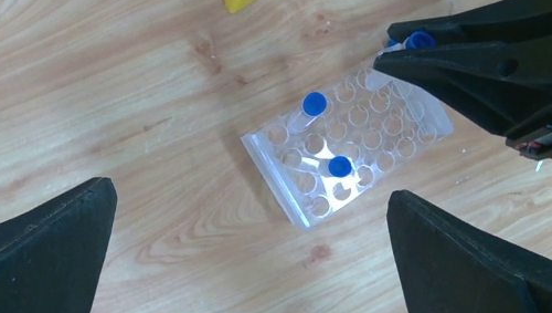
As far as I can tell, the surface at (236, 195) is 0.349 meters from the camera.
The distance between the lens and the surface at (120, 253) is 0.331 meters.
The Euclidean distance from the surface at (120, 253) to the surface at (124, 103) measures 0.105 meters.
Straight-line distance, the surface at (159, 237) to the surface at (74, 199): 0.224 meters.
Ranking the surface at (124, 103) and the surface at (74, 199) by depth, the farther comes out as the surface at (124, 103).
The z-distance from the camera to the surface at (159, 237) is 0.337 meters.
